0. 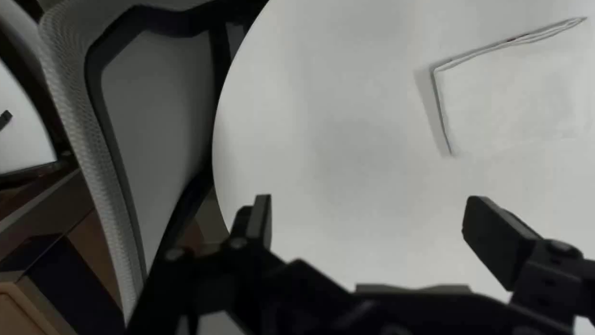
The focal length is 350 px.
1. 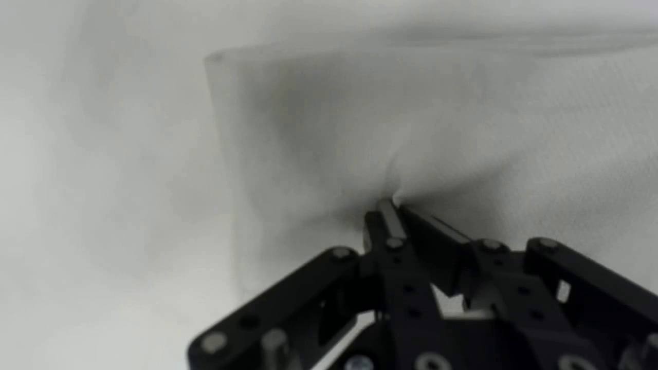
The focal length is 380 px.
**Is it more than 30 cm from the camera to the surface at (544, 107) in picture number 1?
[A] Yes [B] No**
[B] No

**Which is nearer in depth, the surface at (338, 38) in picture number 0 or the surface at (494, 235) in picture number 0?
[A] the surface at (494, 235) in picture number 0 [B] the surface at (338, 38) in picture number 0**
[A] the surface at (494, 235) in picture number 0

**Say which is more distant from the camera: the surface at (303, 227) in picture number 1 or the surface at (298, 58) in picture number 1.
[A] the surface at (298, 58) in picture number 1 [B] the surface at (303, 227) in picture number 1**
[B] the surface at (303, 227) in picture number 1

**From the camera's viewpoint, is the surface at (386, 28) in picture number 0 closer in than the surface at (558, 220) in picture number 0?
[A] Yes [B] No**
[A] Yes

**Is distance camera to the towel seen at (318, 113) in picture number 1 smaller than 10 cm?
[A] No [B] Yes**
[A] No

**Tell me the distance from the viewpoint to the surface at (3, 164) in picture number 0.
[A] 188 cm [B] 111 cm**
[B] 111 cm

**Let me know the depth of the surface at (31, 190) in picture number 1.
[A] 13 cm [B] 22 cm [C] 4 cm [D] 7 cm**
[B] 22 cm

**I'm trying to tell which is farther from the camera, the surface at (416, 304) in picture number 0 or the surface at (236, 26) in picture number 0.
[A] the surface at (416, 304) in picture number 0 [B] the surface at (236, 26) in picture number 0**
[B] the surface at (236, 26) in picture number 0

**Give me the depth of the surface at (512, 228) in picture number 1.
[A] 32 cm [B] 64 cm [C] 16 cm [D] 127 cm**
[C] 16 cm

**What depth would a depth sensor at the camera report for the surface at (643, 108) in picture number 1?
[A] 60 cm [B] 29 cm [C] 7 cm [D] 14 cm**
[D] 14 cm

